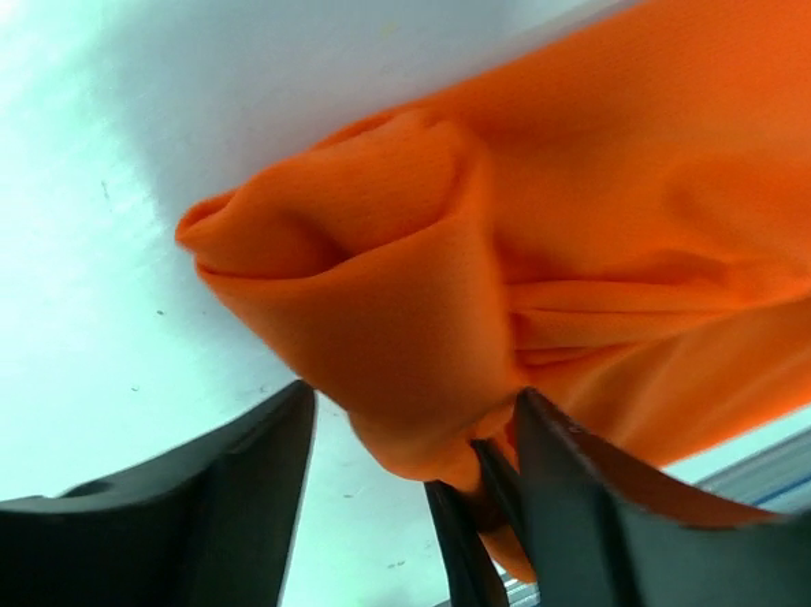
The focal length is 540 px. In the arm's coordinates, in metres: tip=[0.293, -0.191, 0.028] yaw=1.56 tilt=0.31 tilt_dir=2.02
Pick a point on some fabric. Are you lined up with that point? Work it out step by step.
Fabric: at (621, 224)
Where the gripper would land: (414, 395)
Error right in the image ≈ 0.060 m
Error up in the image ≈ 0.041 m
Image right, in the arm's axes = (cos(yaw), sin(yaw)) = (cos(1.56), sin(1.56)) = (0.011, 1.000)
Image up, in the arm's axes = (-sin(yaw), cos(yaw)) = (-1.000, 0.011)
Move = error right × image right + error up × image up = 0.060 × (0.011, 1.000) + 0.041 × (-1.000, 0.011) = (-0.040, 0.060) m
Target = tip + move = (0.293, -0.191) + (-0.040, 0.060) = (0.253, -0.131) m
Length of the move = √((-0.040)² + 0.060²) = 0.072 m
Lined up (within 0.02 m)? 0.072 ≥ 0.02, so no
